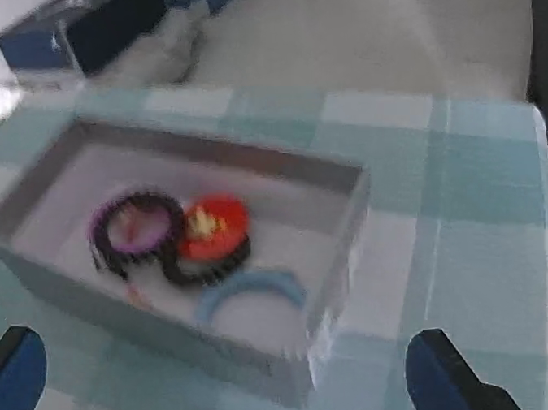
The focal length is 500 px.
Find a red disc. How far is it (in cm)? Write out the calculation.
Pixel: (216, 222)
Edge pixels: (184, 228), (248, 228)
Apparent size = 248 - 184 = 64 px
Real size: about 3.4 cm
Depth = focal length * real size / apparent size = 500 * 3.4 / 64 = 26.6 cm
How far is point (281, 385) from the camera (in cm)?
18.8
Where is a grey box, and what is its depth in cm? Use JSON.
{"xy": [306, 205], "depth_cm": 25.2}
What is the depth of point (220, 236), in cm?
26.3
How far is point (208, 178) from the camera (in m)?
0.277
